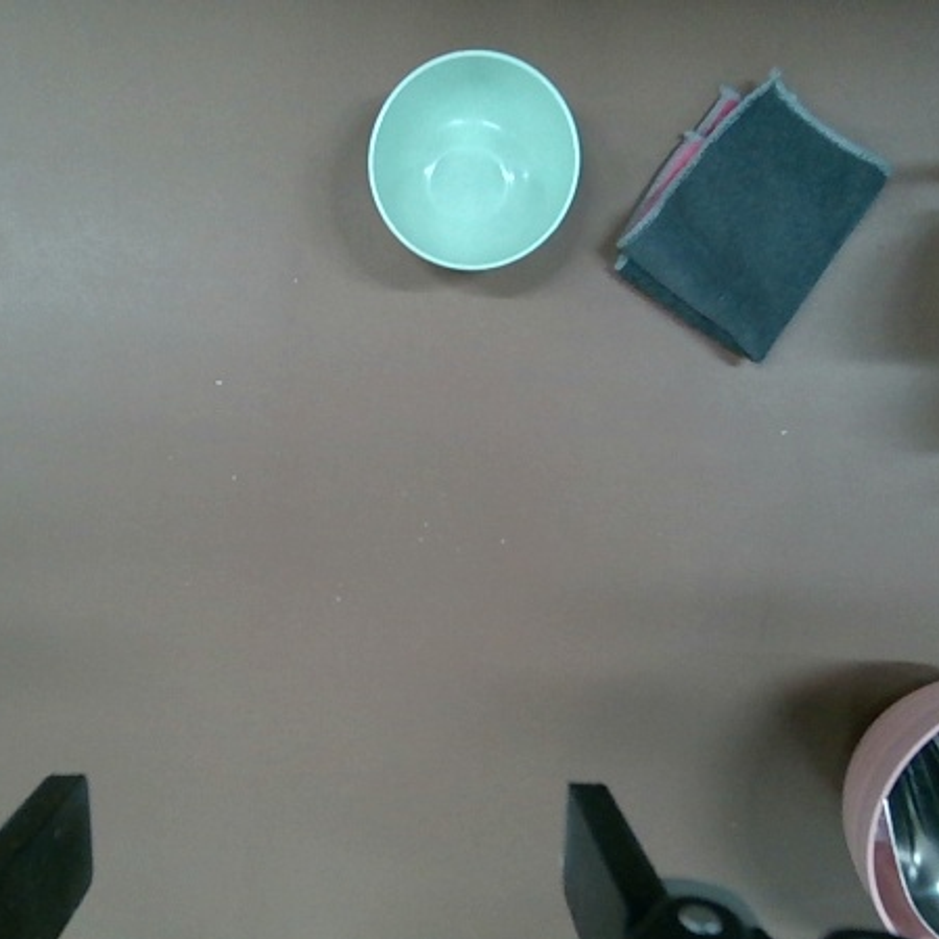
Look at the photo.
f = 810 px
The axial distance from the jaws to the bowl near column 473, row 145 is 36 centimeters.
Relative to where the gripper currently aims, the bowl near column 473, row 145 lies 7 centimeters right and 24 centimeters up.
